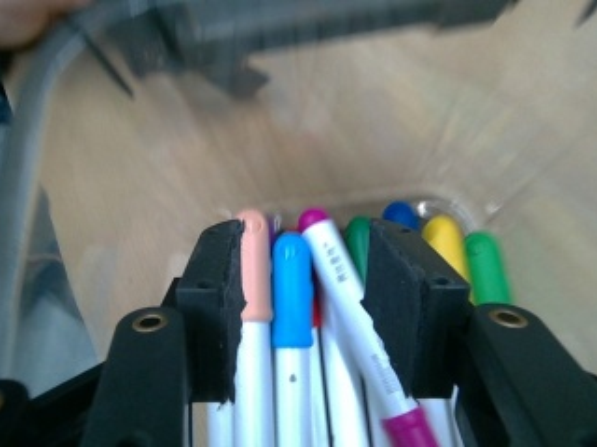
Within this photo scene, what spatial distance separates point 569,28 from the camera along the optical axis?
0.231 metres

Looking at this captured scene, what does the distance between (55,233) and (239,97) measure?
0.445 ft

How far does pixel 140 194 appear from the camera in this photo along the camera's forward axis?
22.9cm

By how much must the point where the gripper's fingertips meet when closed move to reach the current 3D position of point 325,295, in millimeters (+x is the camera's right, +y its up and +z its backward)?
(10, -24, -63)

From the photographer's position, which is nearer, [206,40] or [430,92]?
[206,40]

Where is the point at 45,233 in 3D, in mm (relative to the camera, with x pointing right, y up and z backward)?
(-150, -6, -230)

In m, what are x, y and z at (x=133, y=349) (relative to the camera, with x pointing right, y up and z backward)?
(-0.025, -0.019, -0.060)

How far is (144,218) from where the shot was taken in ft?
0.736

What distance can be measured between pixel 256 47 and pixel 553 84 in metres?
0.180

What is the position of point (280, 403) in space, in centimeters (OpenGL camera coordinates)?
(-0.7, -7.2, -16.1)

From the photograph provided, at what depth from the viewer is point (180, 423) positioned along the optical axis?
4.8 centimetres

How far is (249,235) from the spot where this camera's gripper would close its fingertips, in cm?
6.3

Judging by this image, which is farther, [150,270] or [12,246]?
[150,270]

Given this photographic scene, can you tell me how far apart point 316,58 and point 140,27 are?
152 mm

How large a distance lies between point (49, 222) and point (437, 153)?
0.735 feet

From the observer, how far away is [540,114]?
8.58 inches

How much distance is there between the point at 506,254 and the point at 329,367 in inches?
3.97

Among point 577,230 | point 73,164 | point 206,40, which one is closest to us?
point 206,40

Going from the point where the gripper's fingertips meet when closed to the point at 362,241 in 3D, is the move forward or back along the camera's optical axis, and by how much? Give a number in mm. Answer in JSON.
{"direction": "forward", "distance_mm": 73}

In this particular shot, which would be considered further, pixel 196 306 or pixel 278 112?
pixel 278 112

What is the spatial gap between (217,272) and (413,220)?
13.1cm

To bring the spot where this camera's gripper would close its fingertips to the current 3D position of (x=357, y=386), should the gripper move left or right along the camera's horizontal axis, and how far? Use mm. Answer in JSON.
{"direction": "right", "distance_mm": 23}

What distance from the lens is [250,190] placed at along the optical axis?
0.223 meters

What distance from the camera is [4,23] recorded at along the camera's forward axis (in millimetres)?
222

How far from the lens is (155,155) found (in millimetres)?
236

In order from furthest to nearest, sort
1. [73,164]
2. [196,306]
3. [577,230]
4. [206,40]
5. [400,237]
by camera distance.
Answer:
[73,164], [577,230], [206,40], [400,237], [196,306]

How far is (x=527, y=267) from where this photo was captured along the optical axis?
19.6 centimetres
